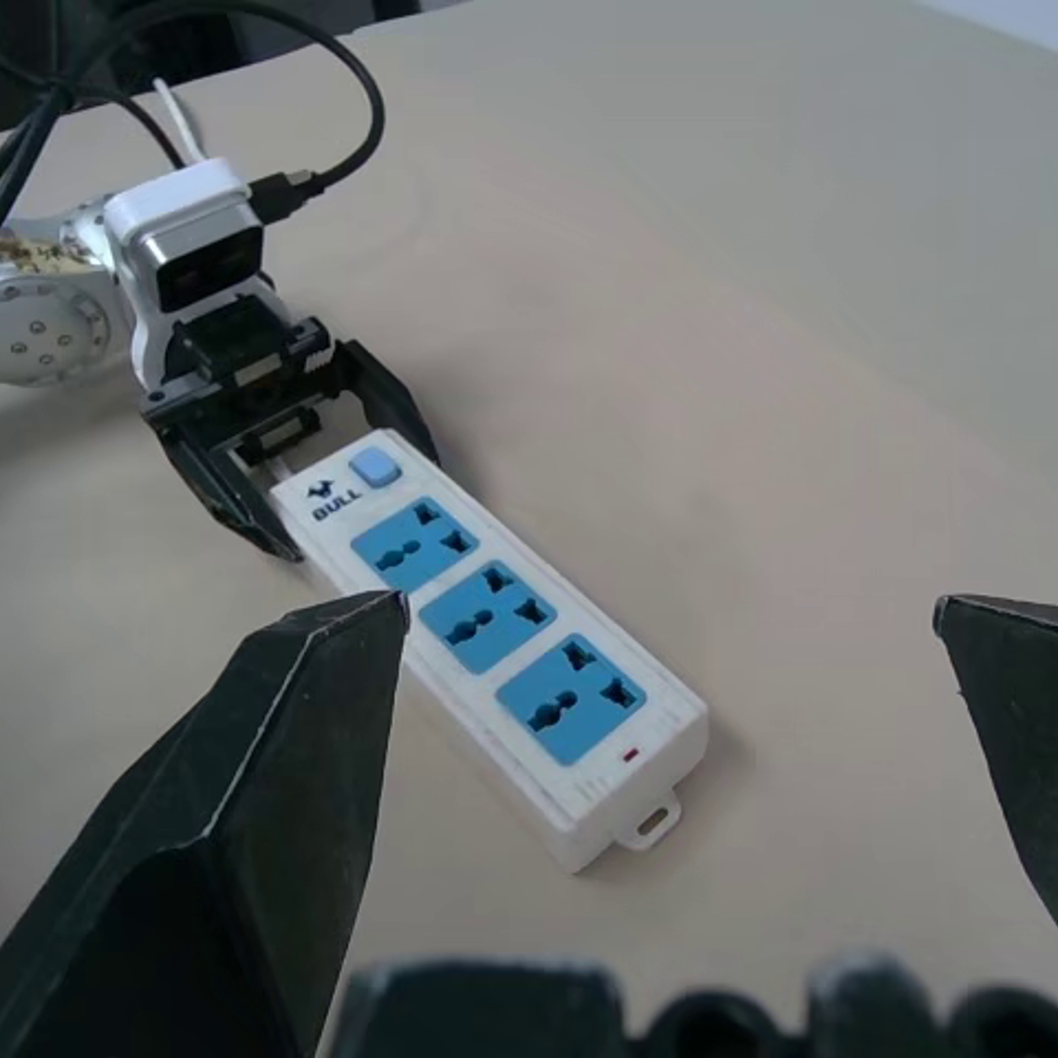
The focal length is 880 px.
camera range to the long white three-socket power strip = 0.25 m
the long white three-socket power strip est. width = 0.06 m
